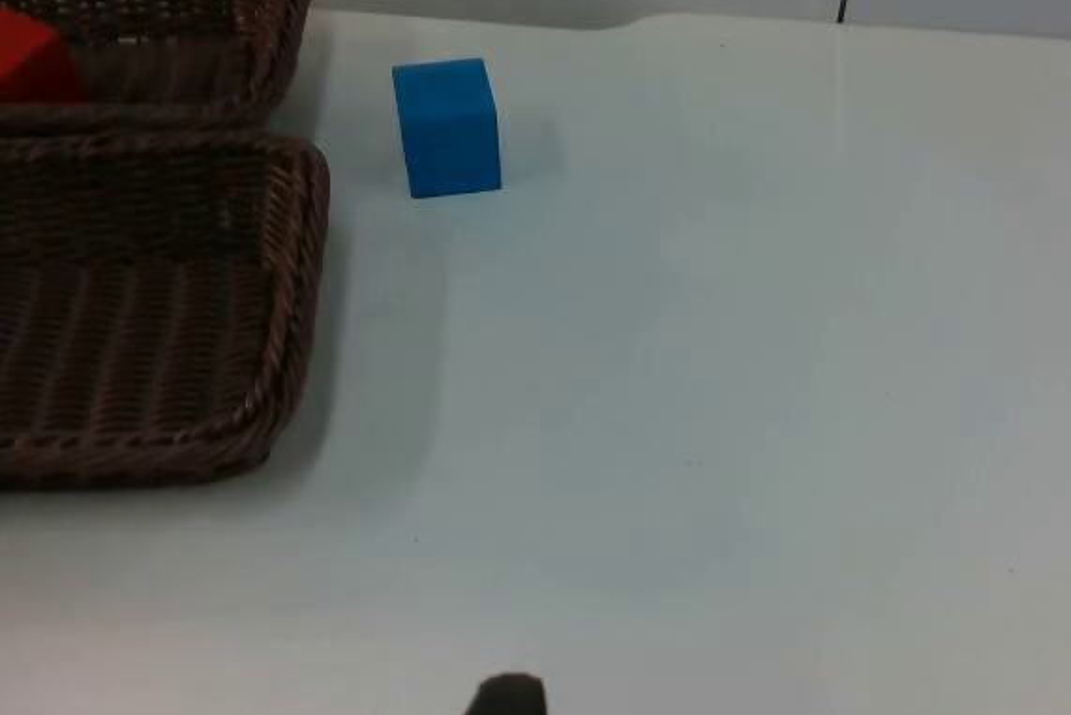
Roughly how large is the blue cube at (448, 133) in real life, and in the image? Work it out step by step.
True span ≈ 6.6 cm
Edge pixels: (440, 63), (456, 191)
Span in pixels = √((456 − 440)² + (191 − 63)²) = 129 px
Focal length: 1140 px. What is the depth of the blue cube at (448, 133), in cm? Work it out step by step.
Depth = focal length × true span ÷ span in pixels = 1140 × 6.6 ÷ 129 = 58.3 cm
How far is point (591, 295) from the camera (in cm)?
56.5
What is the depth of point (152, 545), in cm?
46.4
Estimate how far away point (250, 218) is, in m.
0.550
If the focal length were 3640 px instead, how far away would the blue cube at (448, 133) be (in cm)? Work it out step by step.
Depth = focal length × true span ÷ span in pixels = 3640 × 6.6 ÷ 129 = 186.2 cm
